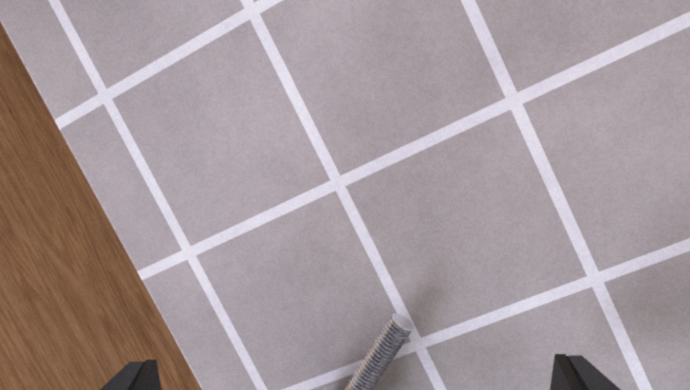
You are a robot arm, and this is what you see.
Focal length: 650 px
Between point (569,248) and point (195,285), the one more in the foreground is point (569,248).
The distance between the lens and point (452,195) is 147 millimeters.
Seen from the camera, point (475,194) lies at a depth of 146 millimeters.
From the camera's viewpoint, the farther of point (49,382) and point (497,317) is point (49,382).
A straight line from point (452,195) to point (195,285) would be 71 millimeters long.
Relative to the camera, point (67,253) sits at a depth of 594 millimeters.
